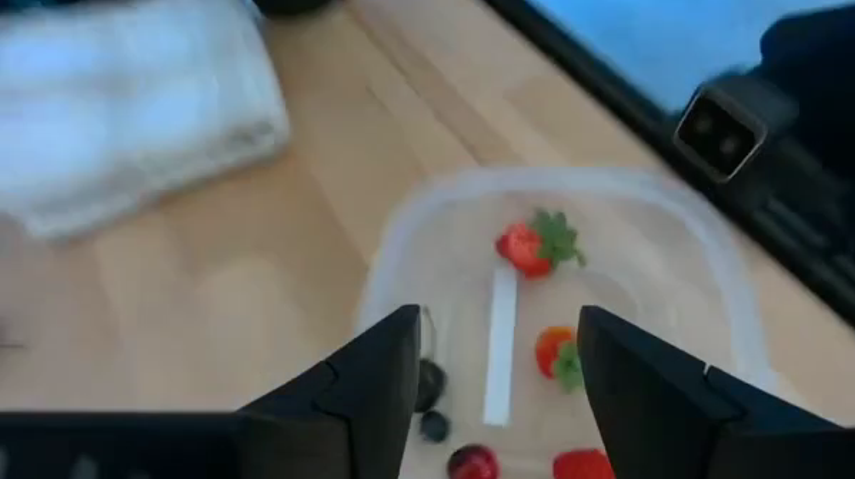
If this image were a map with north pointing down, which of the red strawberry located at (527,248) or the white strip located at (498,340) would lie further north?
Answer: the white strip
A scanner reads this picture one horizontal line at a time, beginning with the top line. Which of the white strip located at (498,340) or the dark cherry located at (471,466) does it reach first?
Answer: the white strip
